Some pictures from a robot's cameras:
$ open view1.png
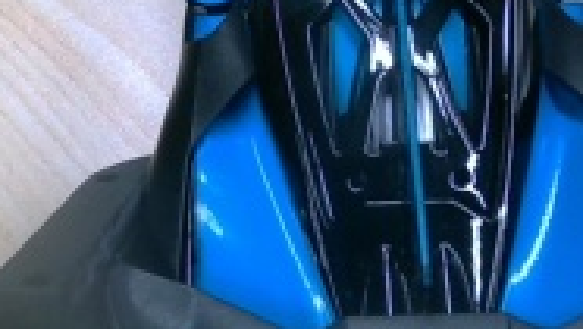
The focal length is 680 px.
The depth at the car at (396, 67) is 7.6 centimeters.
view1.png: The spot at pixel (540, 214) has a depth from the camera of 7.1 centimeters.
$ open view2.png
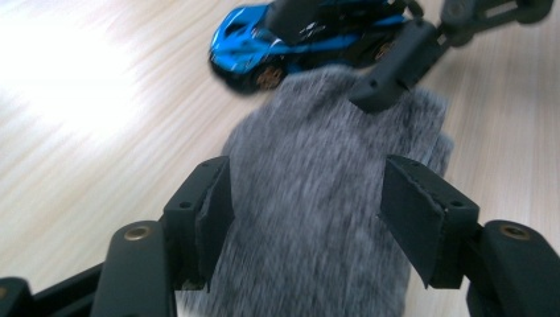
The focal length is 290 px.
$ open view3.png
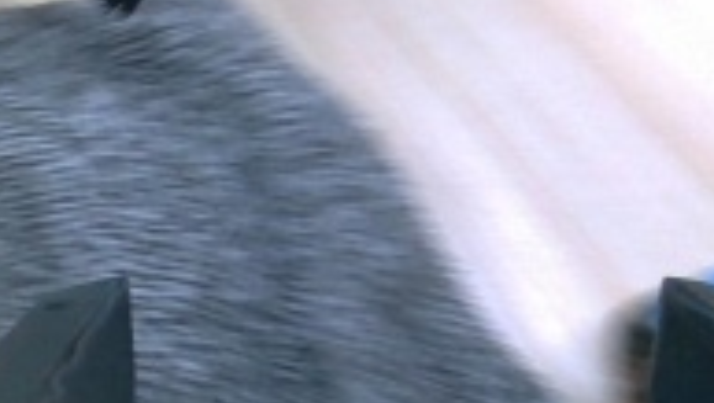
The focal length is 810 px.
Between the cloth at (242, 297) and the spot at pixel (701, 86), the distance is 10.9 centimeters.
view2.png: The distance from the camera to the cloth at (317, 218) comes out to 12.3 centimeters.
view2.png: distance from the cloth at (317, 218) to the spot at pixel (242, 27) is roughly 14.6 centimeters
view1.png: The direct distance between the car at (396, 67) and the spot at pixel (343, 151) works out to 1.1 centimeters.
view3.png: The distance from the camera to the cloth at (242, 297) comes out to 14.1 centimeters.
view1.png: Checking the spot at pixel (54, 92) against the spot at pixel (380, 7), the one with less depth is the spot at pixel (380, 7).
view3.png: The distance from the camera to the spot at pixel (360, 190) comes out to 15.8 centimeters.
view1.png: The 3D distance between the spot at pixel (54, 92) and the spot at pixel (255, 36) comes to 6.0 centimeters.
